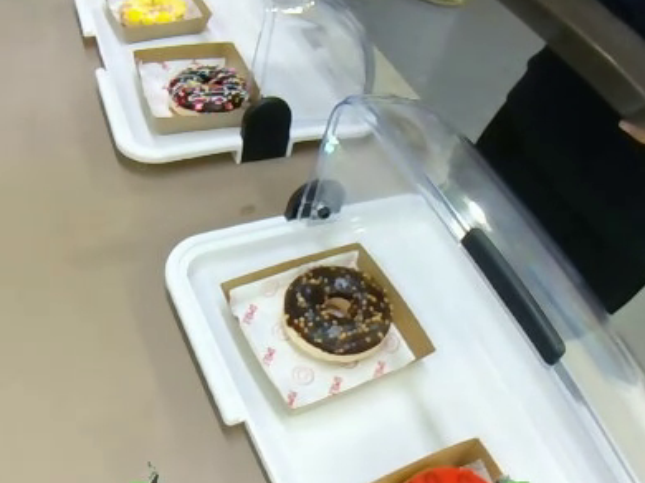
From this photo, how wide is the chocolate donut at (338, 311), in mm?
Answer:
92 millimetres
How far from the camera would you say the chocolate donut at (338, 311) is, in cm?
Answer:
50.5 centimetres
